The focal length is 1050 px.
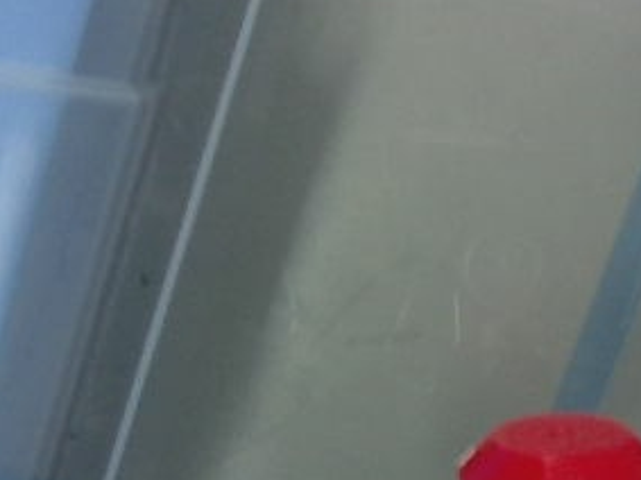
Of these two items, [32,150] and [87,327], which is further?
[87,327]

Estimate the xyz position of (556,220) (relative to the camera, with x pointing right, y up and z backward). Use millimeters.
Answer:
(49, 4, -217)

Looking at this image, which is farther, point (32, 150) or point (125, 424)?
point (125, 424)

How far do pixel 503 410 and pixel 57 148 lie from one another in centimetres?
10.3

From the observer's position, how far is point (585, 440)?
0.135 m

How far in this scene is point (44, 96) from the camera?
0.644ft

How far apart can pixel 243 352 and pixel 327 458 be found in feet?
0.096

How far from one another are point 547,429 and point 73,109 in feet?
0.367

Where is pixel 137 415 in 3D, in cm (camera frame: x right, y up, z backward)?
(-3.9, -3.8, -23.1)

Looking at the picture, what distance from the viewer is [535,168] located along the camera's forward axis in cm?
21.7

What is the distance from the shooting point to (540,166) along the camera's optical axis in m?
0.217

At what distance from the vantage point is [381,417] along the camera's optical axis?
0.740ft

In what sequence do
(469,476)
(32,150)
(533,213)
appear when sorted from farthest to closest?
1. (533,213)
2. (32,150)
3. (469,476)

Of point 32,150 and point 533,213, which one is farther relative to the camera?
point 533,213

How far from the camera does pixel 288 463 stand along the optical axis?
0.229 m

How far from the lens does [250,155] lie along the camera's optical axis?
0.223m

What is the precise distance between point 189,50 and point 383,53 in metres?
0.039

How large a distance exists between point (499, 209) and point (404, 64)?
0.035 meters

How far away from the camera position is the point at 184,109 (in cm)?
22.4

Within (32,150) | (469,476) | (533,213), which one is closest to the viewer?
(469,476)

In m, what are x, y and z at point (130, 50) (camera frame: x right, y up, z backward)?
(-0.037, 0.037, -0.219)

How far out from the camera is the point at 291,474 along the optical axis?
0.752 feet

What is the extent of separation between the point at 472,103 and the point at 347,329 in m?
0.054
